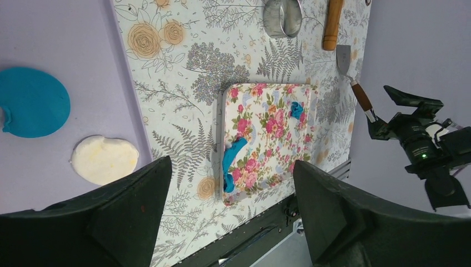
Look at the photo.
- L/R offset to the lavender tray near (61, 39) from the tips?
- 163 millimetres left
- How far ahead of your fingertips is the lavender tray, counting only the way the gripper faces?
- 130 millimetres
- how far to the dumpling wrapper from the fingertips
- 188 millimetres
